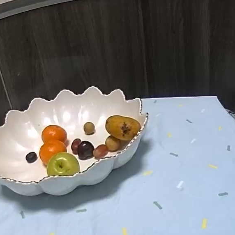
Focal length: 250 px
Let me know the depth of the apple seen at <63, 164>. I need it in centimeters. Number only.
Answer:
34.1
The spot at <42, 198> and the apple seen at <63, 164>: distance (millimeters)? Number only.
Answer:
64
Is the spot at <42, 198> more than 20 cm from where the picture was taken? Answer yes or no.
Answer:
yes
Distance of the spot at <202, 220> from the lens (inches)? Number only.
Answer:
10.7
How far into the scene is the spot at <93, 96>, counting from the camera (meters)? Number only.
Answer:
0.515
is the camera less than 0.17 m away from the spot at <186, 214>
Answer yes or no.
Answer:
no
